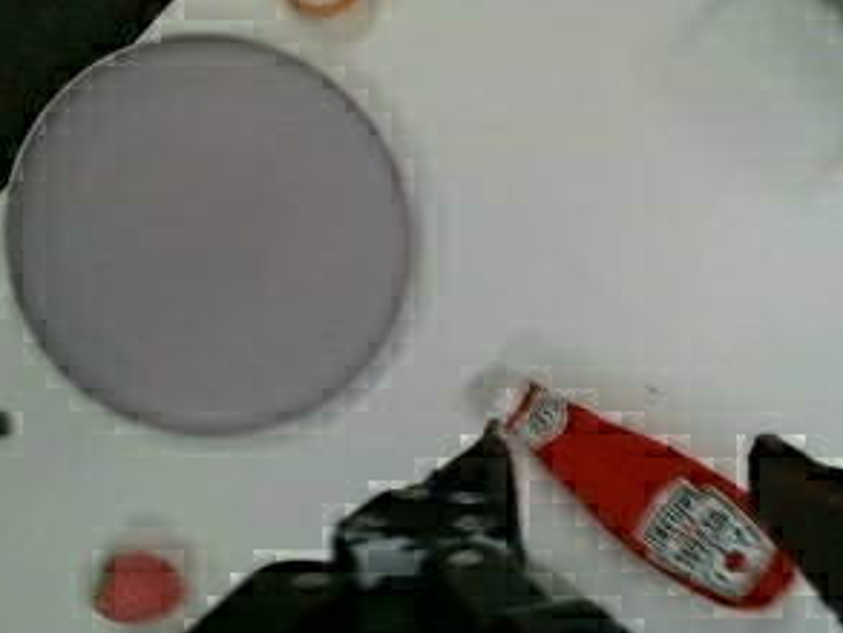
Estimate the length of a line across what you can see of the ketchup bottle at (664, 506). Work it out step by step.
Real span ≈ 19.4 cm
Edges: (513, 411), (788, 584)
Apparent span = √((788 - 513)² + (584 - 411)²) = 325 px
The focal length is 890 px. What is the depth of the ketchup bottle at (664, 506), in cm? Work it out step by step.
Distance from the camera = focal length · real span / apparent span = 890 · 19.4 / 325 = 53.1 cm
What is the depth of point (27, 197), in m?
0.54
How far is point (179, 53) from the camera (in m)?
0.54
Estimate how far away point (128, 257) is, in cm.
54.3
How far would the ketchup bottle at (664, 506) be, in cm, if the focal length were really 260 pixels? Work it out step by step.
Distance from the camera = focal length · real span / apparent span = 260 · 19.4 / 325 = 15.5 cm
